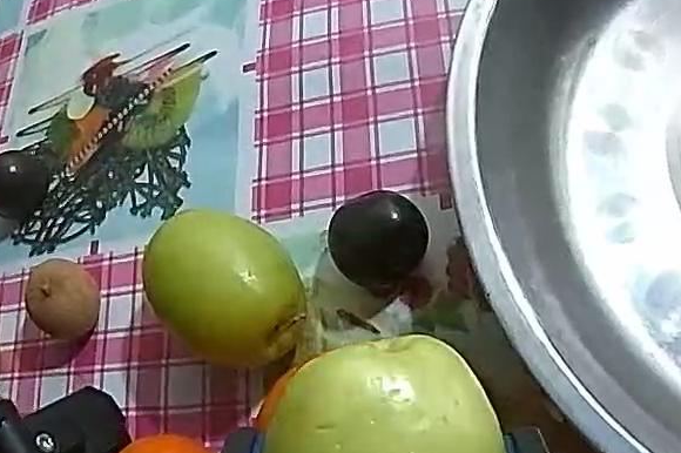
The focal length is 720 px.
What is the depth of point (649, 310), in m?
0.182
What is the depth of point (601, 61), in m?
0.210
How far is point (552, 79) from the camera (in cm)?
20.5
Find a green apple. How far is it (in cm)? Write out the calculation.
Position in the image: (220, 279)
Edge pixels: (162, 223), (289, 350)
Span in the image = sqrt((289 - 162)^2 + (350 - 223)^2) = 180 px
Real span ≈ 4.9 cm
Depth = focal length * real span / span in the image = 720 * 4.9 / 180 = 19.6 cm
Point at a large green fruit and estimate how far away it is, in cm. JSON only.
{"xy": [383, 444], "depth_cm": 9.8}
